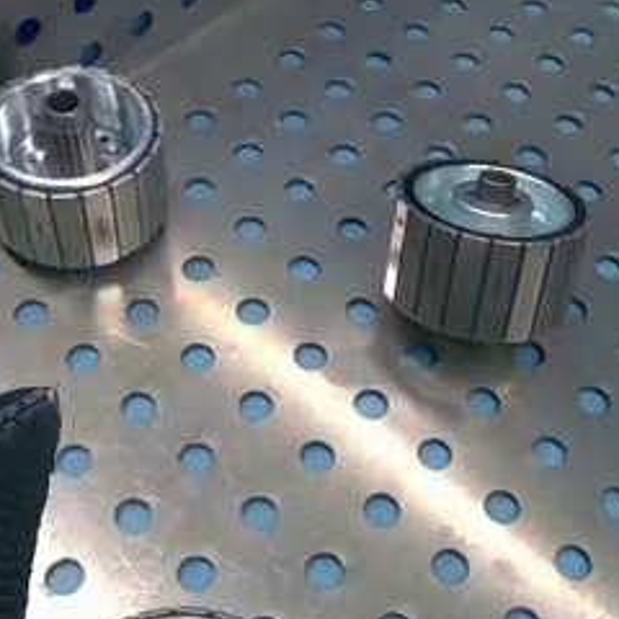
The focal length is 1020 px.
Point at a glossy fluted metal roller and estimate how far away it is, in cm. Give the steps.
Location: (65, 137)
Opposite edges: (61, 68), (75, 266)
Size in pixels = sqrt((75 - 61)^2 + (266 - 68)^2) = 198 px
Real size: about 4.3 cm
Depth = focal length * real size / size in pixels = 1020 * 4.3 / 198 = 22.2 cm
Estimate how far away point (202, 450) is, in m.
0.20
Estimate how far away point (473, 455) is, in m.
0.20
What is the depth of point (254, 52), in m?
0.27
